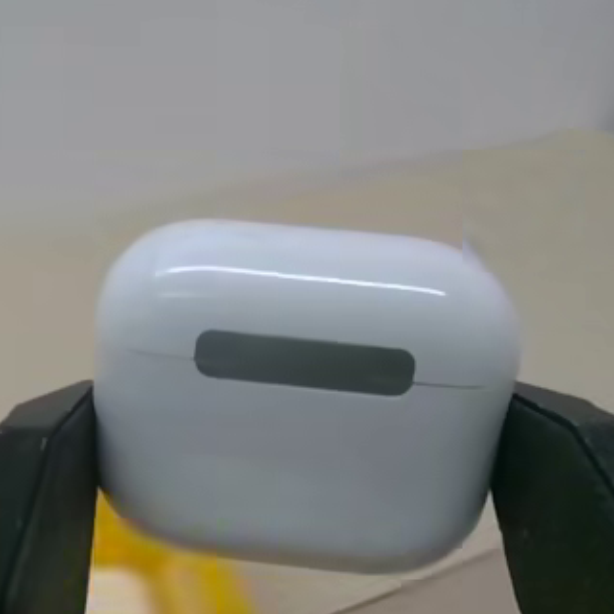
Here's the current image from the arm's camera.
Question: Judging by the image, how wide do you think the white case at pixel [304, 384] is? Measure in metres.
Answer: 0.048 metres.

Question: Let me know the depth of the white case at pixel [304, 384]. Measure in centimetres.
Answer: 8.6 centimetres.

